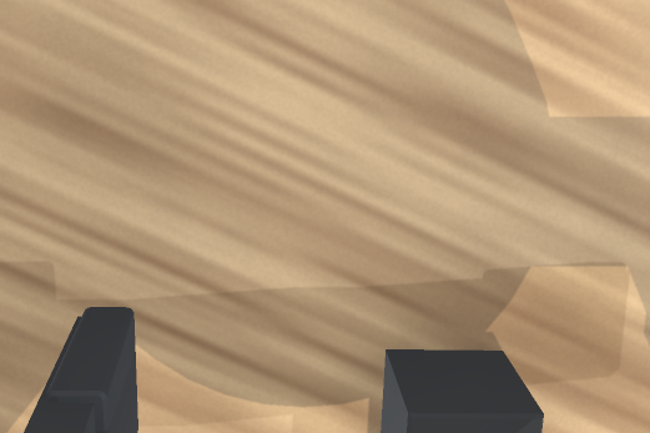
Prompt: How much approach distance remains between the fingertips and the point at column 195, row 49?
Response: 22 millimetres

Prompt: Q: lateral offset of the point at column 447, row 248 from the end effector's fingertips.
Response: Right by 7 millimetres

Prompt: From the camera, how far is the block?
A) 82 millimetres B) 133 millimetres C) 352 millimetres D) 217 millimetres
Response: B

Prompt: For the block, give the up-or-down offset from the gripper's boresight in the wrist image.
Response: Down by 7 millimetres

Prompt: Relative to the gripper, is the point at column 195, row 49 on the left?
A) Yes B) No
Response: A

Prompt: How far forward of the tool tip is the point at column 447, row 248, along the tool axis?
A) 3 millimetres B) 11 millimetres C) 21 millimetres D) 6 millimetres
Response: C

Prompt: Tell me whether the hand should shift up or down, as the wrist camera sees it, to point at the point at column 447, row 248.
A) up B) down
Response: A

